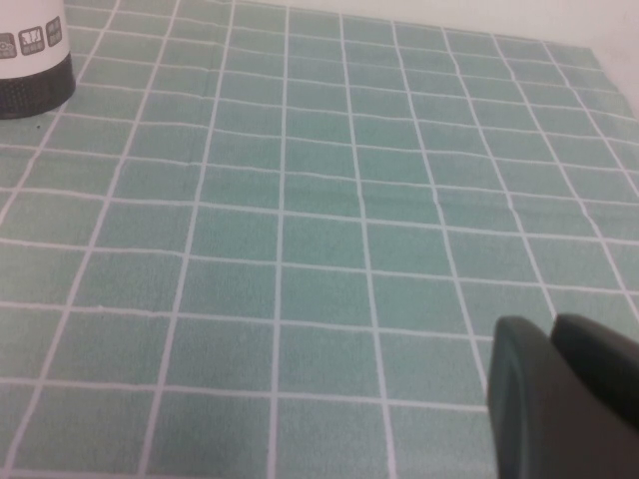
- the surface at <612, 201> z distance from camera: 45cm
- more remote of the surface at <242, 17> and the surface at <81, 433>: The surface at <242, 17>
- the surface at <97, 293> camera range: 31cm
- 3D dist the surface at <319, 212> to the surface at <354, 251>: 4cm
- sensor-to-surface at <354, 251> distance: 37cm
